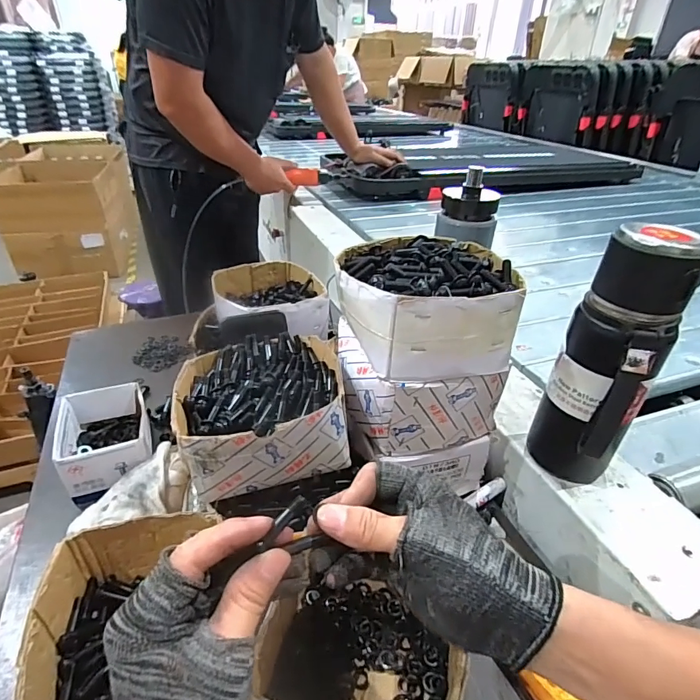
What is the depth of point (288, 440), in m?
0.388
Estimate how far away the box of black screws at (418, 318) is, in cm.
41.7
